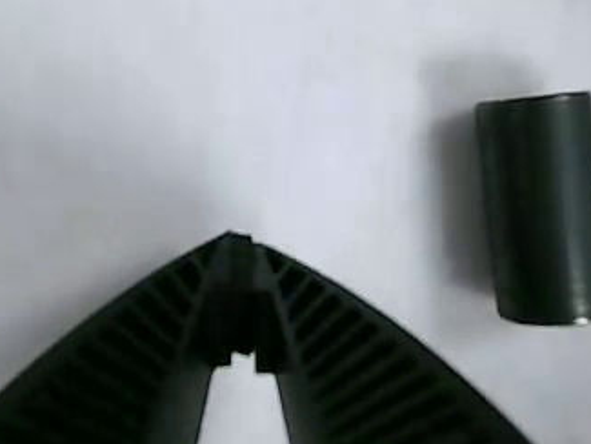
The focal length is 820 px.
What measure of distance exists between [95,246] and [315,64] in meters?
0.05

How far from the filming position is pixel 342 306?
112mm

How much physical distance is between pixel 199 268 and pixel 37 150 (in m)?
0.03

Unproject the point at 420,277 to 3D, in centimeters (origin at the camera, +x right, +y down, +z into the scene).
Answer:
(2.1, 0.9, 14.0)

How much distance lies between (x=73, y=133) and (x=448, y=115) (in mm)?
62

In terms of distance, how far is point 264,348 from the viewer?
11.7 centimetres

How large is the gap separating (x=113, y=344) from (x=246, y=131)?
4.4 cm

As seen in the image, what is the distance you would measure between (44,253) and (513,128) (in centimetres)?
7.7

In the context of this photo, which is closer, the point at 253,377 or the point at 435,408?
the point at 435,408

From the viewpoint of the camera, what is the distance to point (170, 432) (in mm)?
98

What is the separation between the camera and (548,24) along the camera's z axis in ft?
0.45

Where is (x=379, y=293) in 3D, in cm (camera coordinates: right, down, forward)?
(1.4, 1.2, 14.0)

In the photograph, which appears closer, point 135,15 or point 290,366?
point 290,366

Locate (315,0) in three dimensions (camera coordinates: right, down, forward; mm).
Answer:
(3, -37, 133)

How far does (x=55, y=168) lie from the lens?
5.20 inches

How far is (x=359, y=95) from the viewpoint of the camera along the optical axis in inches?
5.34

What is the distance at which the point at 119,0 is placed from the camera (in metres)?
0.13

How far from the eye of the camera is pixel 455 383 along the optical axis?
0.10m

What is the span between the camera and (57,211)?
13.3 centimetres

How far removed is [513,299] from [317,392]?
0.05 meters

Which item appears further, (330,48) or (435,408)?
(330,48)
